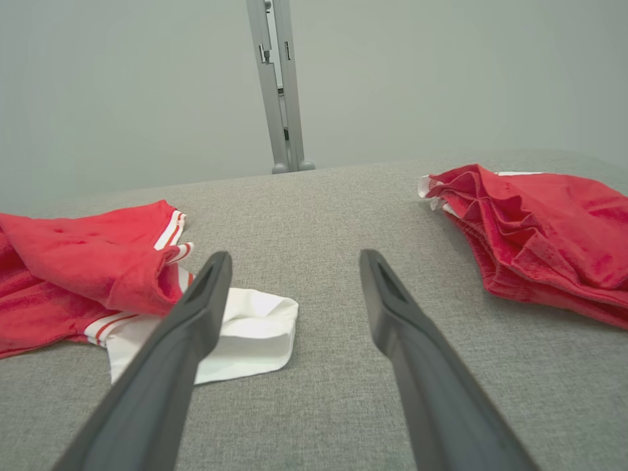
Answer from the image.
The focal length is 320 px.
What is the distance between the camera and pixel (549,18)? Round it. 26 inches.
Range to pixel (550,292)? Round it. 8 inches.
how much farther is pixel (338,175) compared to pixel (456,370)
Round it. 14 inches.
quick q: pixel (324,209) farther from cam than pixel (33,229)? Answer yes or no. Yes.
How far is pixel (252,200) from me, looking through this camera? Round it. 15 inches.
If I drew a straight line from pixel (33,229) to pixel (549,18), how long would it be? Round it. 36 inches.
